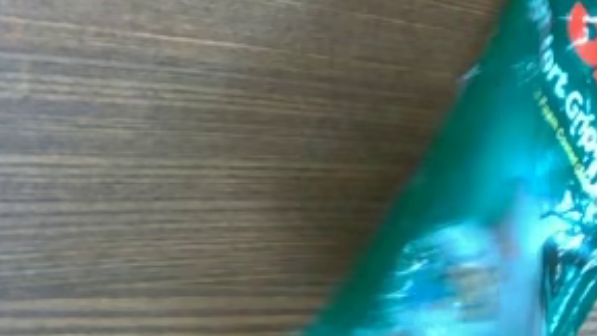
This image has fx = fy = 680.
Query: Tell me the distance between the camera and the point at (139,69). [cm]
Result: roughly 20.3 cm
Query: So how far away from us is the point at (19,334) in this picture? [cm]
Result: roughly 20.0 cm
Query: From the camera, how far is the point at (204,102)? [cm]
Result: roughly 21.0 cm
Query: does the point at (181,71) exceed 13 cm in distance from the camera
Result: yes
Query: Can you estimate how far the point at (235,92) is from the point at (204,102)? [cm]
Result: roughly 1.0 cm
